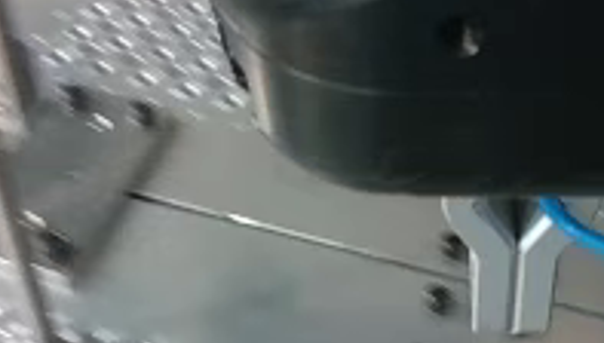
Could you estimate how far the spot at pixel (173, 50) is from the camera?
~0.458 meters
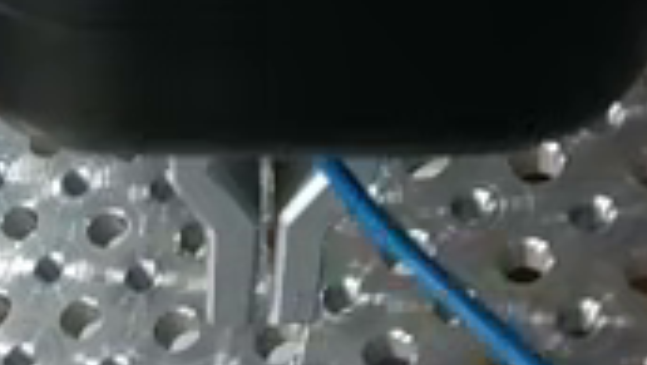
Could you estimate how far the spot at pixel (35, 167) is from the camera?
~0.239 meters
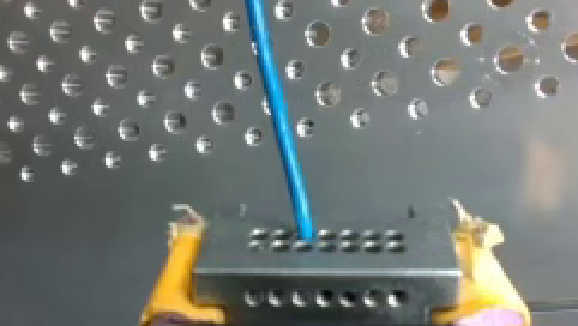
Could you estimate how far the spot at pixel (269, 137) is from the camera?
~0.275 meters
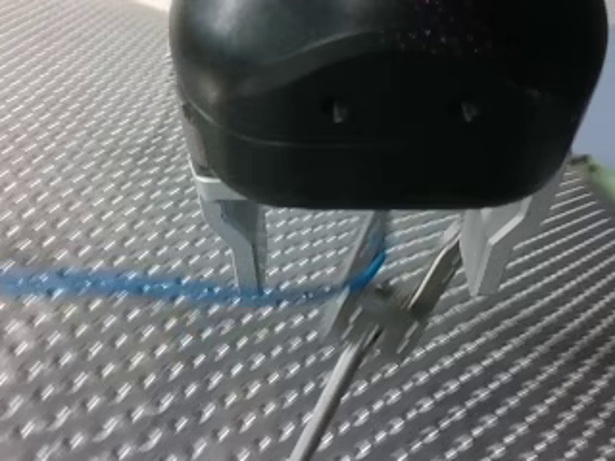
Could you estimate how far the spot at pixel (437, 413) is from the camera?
~0.327 meters
